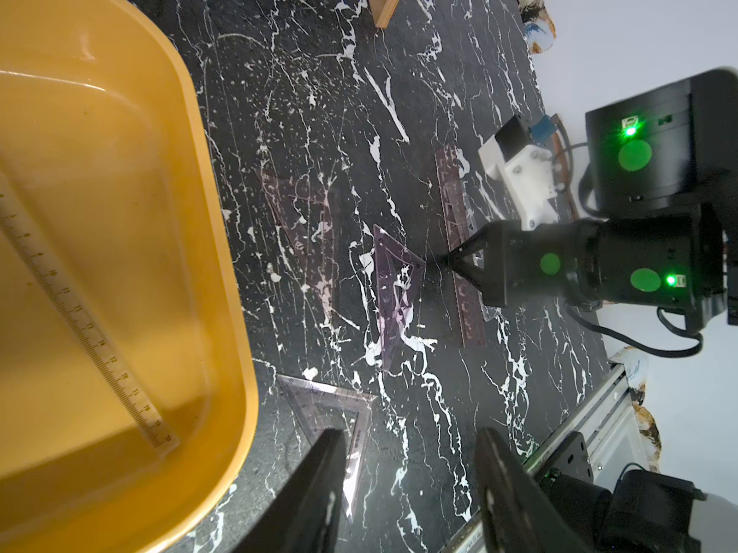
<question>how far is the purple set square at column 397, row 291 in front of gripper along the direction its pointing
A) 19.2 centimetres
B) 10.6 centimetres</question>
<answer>A) 19.2 centimetres</answer>
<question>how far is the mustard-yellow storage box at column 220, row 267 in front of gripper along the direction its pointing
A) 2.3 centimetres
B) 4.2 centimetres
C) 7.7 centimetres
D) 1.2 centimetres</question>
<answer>C) 7.7 centimetres</answer>
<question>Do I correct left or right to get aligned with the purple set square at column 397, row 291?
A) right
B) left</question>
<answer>B) left</answer>
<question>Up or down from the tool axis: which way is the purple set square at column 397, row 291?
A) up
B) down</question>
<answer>B) down</answer>
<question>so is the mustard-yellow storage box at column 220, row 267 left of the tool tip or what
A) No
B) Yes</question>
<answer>B) Yes</answer>
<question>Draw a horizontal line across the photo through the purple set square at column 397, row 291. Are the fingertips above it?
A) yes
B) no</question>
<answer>B) no</answer>
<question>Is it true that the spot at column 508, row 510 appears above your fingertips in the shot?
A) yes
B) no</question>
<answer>B) no</answer>
